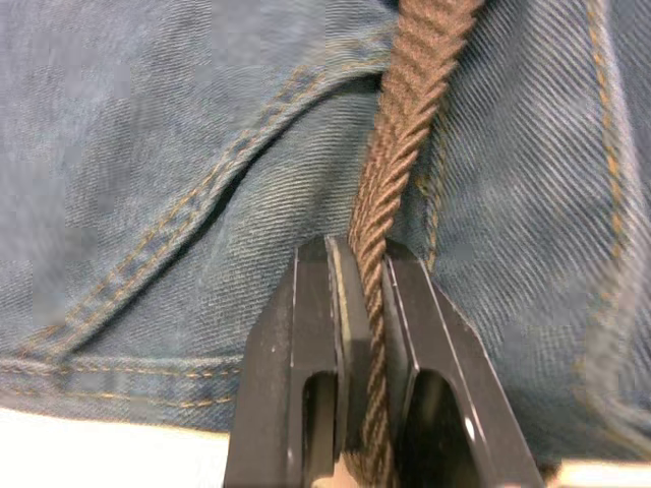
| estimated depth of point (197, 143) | 0.108 m |
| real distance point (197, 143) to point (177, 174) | 0.010 m |
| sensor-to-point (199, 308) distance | 0.093 m |
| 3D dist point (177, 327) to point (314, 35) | 0.082 m |
